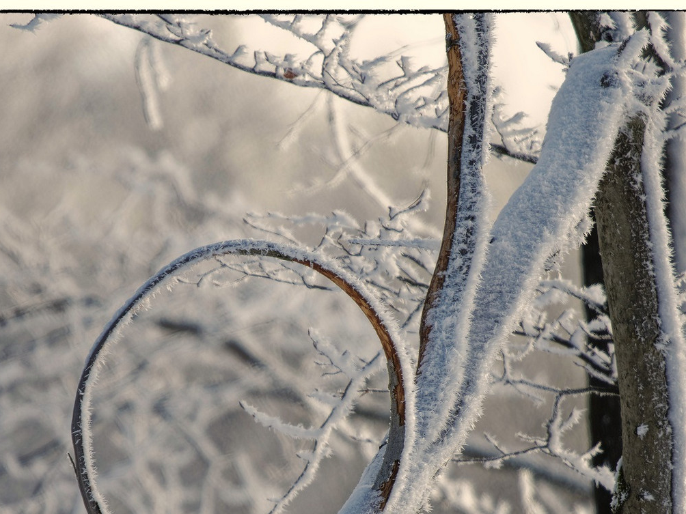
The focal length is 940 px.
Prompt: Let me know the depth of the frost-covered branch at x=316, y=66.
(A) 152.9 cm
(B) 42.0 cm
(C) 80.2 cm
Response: C

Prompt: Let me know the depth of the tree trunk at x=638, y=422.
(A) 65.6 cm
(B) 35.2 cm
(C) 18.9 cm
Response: A

